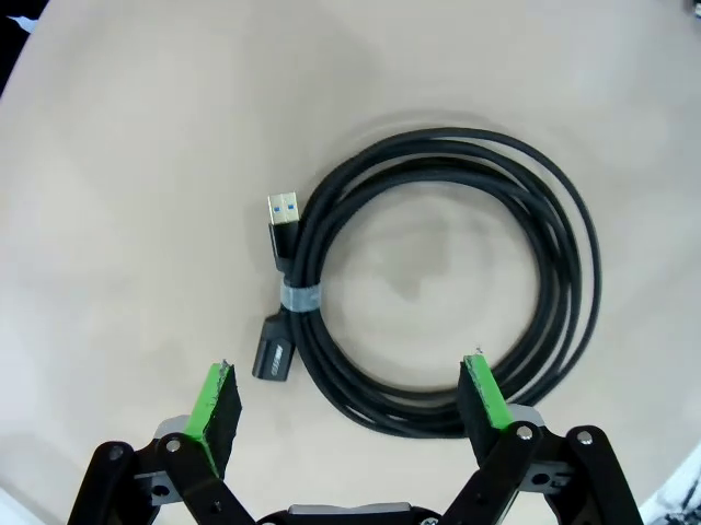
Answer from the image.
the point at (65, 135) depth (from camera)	7 in
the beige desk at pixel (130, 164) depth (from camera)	7 in
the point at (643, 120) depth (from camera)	6 in
